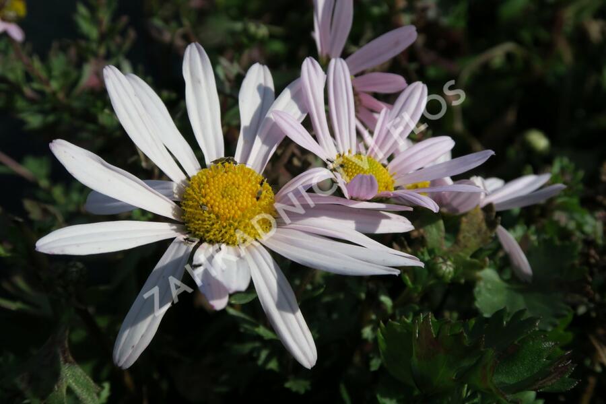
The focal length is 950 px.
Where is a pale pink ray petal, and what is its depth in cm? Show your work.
Position in the image: (107, 236)
Opposite edges: (36, 244), (184, 228)
Size in pixels = sqrt((184 - 36)^2 + (244 - 228)^2) = 149 px
True size ≈ 2.4 cm
Distance = focal length * true size / size in pixels = 950 * 2.4 / 149 = 15.3 cm
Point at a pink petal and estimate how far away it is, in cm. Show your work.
Position in the image: (316, 102)
Opposite edges: (307, 58), (330, 156)
Size in pixels = sqrt((330 - 307)^2 + (156 - 58)^2) = 101 px
True size ≈ 1.8 cm
Distance = focal length * true size / size in pixels = 950 * 1.8 / 101 = 16.9 cm
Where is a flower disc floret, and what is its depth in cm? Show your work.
Position in the image: (228, 205)
Opposite edges: (181, 204), (273, 206)
Size in pixels = sqrt((273 - 181)^2 + (206 - 204)^2) = 92 px
True size ≈ 1.6 cm
Distance = focal length * true size / size in pixels = 950 * 1.6 / 92 = 16.5 cm
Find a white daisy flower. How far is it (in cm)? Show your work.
Position in the image: (219, 208)
Opposite edges: (54, 141), (421, 264)
Size in pixels = sqrt((421 - 54)^2 + (264 - 141)^2) = 387 px
True size ≈ 6.7 cm
Distance = focal length * true size / size in pixels = 950 * 6.7 / 387 = 16.4 cm
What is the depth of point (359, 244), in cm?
15.9
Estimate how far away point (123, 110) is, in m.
0.167
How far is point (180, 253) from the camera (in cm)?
16.0
